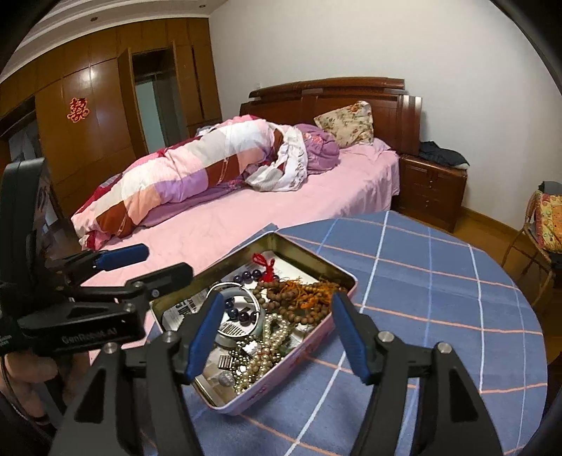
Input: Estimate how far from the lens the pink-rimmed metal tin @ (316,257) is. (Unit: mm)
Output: 269 millimetres
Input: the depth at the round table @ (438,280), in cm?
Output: 24.4 centimetres
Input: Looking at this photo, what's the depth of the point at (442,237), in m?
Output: 0.309 metres
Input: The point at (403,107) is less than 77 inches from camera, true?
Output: Yes
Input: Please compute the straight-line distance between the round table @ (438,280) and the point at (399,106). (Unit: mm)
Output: 1590 millimetres
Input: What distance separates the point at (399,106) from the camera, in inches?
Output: 46.8 inches
